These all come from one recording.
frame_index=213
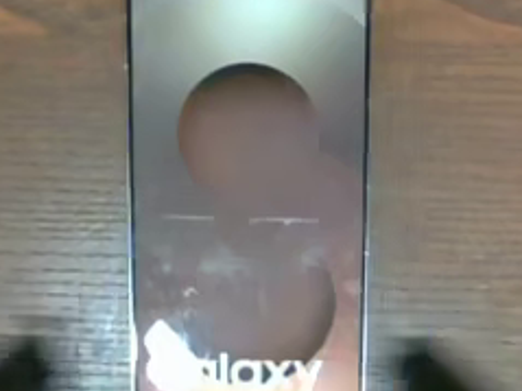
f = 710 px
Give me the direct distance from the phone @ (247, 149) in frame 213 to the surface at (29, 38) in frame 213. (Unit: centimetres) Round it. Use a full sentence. As the crow flies, the phone @ (247, 149) in frame 213 to the surface at (29, 38) in frame 213 is 8cm.
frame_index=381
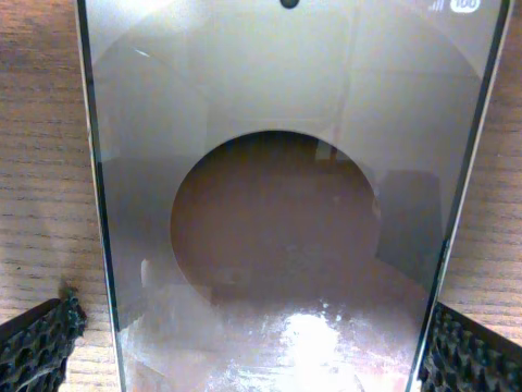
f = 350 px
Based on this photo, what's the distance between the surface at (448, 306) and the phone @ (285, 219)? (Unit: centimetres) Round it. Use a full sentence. The estimated distance from the phone @ (285, 219) to the surface at (448, 306) is 6cm.
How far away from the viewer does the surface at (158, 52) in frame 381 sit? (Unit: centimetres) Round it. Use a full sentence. In camera coordinates, the surface at (158, 52) in frame 381 has a depth of 6cm.
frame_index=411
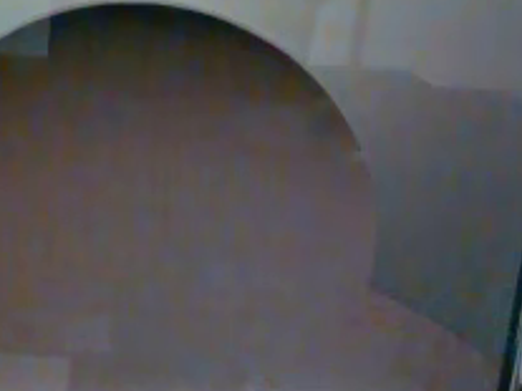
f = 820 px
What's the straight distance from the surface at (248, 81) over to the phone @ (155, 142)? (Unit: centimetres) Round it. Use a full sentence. The straight-line distance between the surface at (248, 81) and the phone @ (155, 142) is 1cm.
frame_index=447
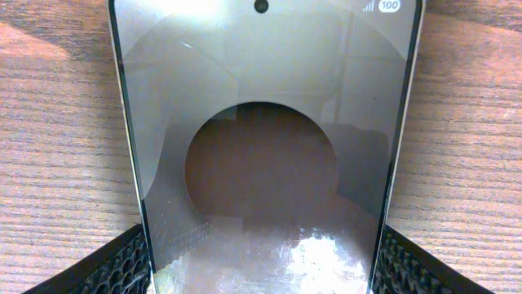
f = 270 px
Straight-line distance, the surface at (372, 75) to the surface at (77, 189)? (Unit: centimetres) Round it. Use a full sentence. The distance separating the surface at (372, 75) and the surface at (77, 189) is roughly 10cm.
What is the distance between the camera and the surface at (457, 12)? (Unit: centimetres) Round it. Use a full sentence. The camera depth at the surface at (457, 12) is 7cm.
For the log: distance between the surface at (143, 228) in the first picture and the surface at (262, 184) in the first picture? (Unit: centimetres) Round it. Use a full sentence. The distance from the surface at (143, 228) in the first picture to the surface at (262, 184) in the first picture is 4cm.
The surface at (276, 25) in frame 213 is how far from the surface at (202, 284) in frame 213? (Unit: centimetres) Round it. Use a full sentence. The real-world distance between the surface at (202, 284) in frame 213 and the surface at (276, 25) in frame 213 is approximately 9cm.
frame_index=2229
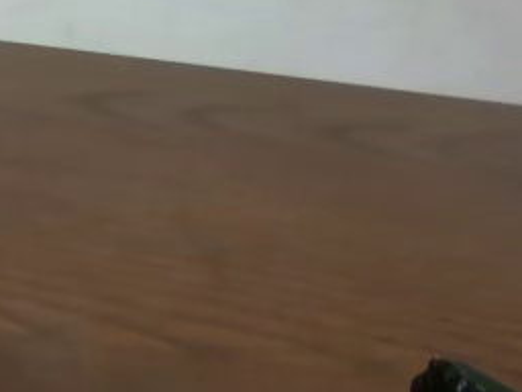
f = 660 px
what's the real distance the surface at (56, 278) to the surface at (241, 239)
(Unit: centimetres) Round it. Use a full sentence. Measured in 3D, the distance from the surface at (56, 278) to the surface at (241, 239) is 12cm.
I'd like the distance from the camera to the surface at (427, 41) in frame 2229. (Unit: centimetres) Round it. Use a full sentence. The camera is separated from the surface at (427, 41) in frame 2229 by 64cm.
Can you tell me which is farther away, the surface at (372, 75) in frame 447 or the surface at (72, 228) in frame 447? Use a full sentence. As for the surface at (372, 75) in frame 447 and the surface at (72, 228) in frame 447, the farther away is the surface at (72, 228) in frame 447.
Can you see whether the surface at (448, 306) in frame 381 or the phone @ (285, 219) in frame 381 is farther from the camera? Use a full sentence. Between the phone @ (285, 219) in frame 381 and the surface at (448, 306) in frame 381, the one that lies farther from the camera is the surface at (448, 306) in frame 381.
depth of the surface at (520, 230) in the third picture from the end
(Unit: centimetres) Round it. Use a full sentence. Looking through the camera, the surface at (520, 230) in the third picture from the end is about 9cm away.
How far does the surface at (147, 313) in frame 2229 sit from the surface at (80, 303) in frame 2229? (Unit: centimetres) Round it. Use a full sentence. Going straight from the surface at (80, 303) in frame 2229 to the surface at (147, 313) in frame 2229 covers 3cm.
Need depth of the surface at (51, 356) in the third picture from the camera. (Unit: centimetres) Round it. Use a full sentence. The estimated depth of the surface at (51, 356) in the third picture from the camera is 9cm.
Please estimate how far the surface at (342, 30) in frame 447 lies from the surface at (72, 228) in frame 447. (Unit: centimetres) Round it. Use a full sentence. Between the surface at (342, 30) in frame 447 and the surface at (72, 228) in frame 447, the distance is 11cm.
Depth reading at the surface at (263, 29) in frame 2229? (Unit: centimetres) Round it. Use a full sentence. The camera is separated from the surface at (263, 29) in frame 2229 by 60cm.
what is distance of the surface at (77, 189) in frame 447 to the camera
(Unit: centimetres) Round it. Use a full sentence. The image puts the surface at (77, 189) in frame 447 at a depth of 9cm.
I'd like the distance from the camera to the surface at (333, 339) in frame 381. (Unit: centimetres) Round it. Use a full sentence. The camera sees the surface at (333, 339) in frame 381 at a depth of 9cm.
